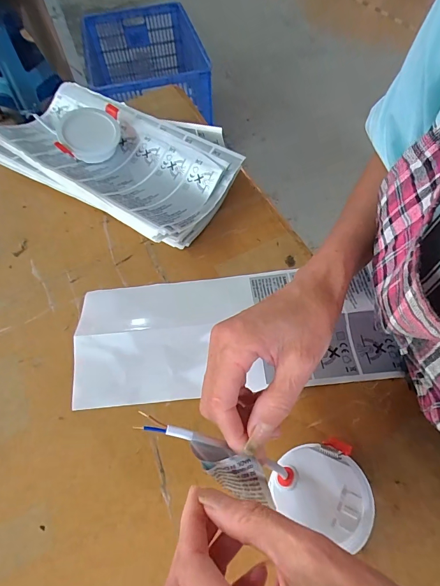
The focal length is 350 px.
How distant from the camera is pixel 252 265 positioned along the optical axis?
378mm

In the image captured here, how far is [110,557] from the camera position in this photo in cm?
25.2

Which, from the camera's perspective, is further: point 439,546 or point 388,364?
point 388,364

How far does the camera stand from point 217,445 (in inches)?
8.73

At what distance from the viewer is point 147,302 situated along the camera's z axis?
356mm

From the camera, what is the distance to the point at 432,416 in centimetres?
22.0

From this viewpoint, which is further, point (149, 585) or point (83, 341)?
point (83, 341)

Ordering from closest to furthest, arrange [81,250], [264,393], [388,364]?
[264,393]
[388,364]
[81,250]

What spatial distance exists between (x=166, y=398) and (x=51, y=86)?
2.01 meters

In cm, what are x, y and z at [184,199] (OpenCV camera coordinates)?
(-4.1, -10.7, 40.5)

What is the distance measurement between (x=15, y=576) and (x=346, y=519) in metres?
0.23

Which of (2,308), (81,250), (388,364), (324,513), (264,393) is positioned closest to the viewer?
(264,393)

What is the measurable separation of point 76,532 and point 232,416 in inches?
6.39

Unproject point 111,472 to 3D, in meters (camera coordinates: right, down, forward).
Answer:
(-0.086, 0.142, 0.279)

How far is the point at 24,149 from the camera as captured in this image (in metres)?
0.44

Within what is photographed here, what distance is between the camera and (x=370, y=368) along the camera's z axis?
312 mm

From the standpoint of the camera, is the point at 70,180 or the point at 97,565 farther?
the point at 70,180

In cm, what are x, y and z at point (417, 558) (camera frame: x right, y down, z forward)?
(13.5, 18.2, 24.2)

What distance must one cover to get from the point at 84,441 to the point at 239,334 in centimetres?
17.9

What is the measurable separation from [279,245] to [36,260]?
275 millimetres

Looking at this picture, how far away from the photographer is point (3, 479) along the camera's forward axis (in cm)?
28.1

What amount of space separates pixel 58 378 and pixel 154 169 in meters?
0.26

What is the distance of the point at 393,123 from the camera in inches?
10.16
